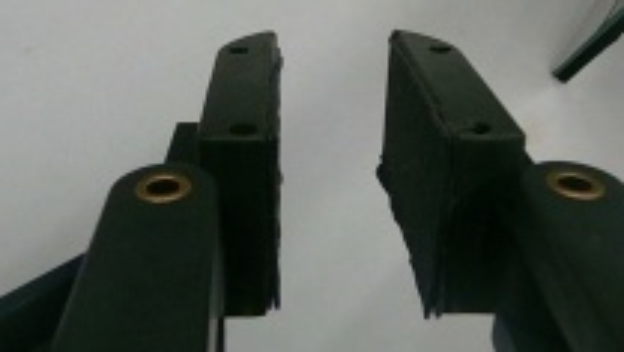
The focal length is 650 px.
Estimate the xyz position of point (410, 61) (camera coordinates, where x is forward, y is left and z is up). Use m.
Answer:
(0.101, -0.015, 0.018)

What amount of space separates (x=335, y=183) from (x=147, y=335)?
121 mm

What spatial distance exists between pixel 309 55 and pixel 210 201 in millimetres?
128

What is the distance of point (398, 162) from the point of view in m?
0.104

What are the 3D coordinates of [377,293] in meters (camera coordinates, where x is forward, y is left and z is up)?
(0.164, -0.016, -0.029)

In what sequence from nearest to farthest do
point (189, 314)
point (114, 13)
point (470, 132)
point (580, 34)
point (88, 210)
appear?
point (189, 314) → point (470, 132) → point (88, 210) → point (114, 13) → point (580, 34)

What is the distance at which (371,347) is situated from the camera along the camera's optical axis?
0.158 meters

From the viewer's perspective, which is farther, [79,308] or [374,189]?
[374,189]

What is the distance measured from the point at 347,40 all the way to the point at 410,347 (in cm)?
9.4

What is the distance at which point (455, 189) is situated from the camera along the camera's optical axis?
3.25 inches

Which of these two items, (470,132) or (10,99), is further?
(10,99)

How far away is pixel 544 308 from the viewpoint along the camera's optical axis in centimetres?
7.1

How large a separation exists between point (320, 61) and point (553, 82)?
7.5cm

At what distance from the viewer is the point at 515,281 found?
0.078 metres

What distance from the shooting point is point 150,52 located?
18.8 centimetres

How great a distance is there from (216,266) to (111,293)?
12 millimetres

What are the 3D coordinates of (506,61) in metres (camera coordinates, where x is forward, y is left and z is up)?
(0.207, -0.062, 0.037)

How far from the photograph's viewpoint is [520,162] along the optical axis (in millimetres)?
83

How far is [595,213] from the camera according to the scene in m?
0.073

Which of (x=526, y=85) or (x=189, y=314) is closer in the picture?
(x=189, y=314)

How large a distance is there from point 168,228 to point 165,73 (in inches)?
4.84

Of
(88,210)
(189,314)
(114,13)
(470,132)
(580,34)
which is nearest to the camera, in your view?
(189,314)

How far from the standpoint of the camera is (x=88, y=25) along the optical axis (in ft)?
0.619
